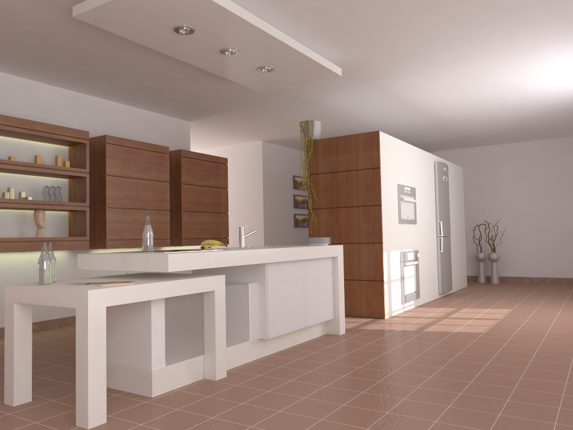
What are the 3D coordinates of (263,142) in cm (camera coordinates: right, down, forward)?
(-39, -121, 829)

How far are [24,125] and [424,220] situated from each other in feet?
15.5

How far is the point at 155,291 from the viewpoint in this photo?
2.69m

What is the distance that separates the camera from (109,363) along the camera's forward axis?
297 cm

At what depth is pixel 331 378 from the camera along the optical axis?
3.06 m

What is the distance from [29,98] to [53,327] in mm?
2299

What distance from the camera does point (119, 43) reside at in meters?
4.09

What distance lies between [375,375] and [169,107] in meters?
4.25

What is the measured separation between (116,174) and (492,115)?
4.97 meters

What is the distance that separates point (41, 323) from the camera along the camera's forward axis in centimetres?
492

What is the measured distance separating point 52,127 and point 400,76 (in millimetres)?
3461

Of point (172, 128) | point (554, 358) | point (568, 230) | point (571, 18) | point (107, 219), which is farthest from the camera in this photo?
point (568, 230)

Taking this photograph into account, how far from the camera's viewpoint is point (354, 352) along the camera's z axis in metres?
3.74

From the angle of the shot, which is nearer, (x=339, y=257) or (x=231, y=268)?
(x=231, y=268)

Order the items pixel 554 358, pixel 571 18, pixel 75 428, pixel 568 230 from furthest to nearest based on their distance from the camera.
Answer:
pixel 568 230 → pixel 571 18 → pixel 554 358 → pixel 75 428

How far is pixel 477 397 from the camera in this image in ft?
8.68

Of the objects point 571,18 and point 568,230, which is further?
point 568,230

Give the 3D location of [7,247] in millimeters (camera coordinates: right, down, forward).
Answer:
(-2429, 285, 4321)

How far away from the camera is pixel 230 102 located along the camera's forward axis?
5892 mm

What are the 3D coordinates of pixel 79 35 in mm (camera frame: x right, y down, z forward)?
(-1631, -1411, 3905)

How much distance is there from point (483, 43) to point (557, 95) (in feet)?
7.37

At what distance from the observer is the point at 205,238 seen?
21.2 ft
